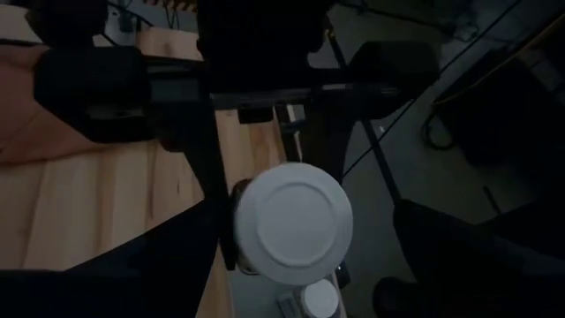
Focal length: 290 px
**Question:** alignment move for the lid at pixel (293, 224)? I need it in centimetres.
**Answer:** left: 0.7 centimeters; down: 0.6 centimeters

